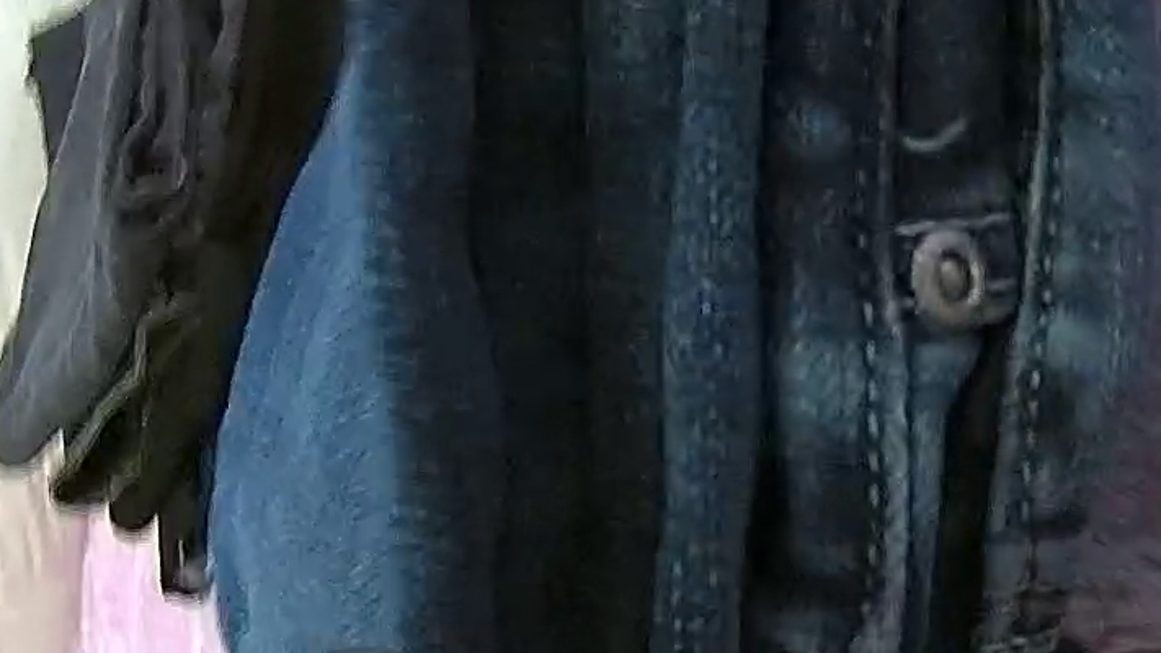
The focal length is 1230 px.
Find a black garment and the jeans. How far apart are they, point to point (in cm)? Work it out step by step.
Black garment: pixel (185, 87), depth ≈ 37.2 cm
Jeans: pixel (693, 330), depth ≈ 10.0 cm
Offset in the image plane ≈ 20.6 cm
Depth offset = 37.2 − 10.0 = 27.2 cm
Distance = √(offset in the image plane² + depth offset²) = √(20.6² + 27.2²) = 34.1 cm
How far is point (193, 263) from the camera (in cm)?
34.3
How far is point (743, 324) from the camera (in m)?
0.10
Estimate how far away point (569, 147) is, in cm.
10.5
